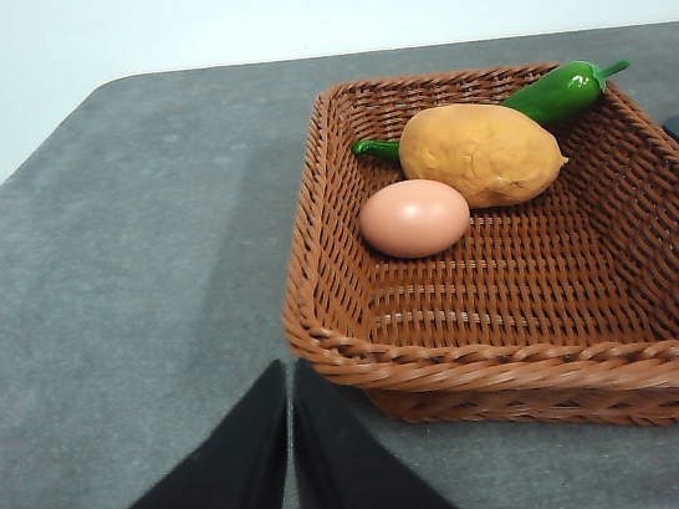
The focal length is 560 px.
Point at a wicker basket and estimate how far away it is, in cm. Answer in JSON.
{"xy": [468, 370], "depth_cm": 18.7}
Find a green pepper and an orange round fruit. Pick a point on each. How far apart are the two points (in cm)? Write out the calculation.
Green pepper: pixel (556, 92), depth ≈ 35.7 cm
Orange round fruit: pixel (479, 156), depth ≈ 31.8 cm
Difference across the image ≈ 7.6 cm
Depth difference = 35.7 - 31.8 = 3.9 cm
Straight-line distance = sqrt(difference across the image^2 + depth difference^2) = sqrt(7.6^2 + 3.9^2) = 8.5 cm
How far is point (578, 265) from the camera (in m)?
0.299
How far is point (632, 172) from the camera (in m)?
0.310
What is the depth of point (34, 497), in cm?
23.2
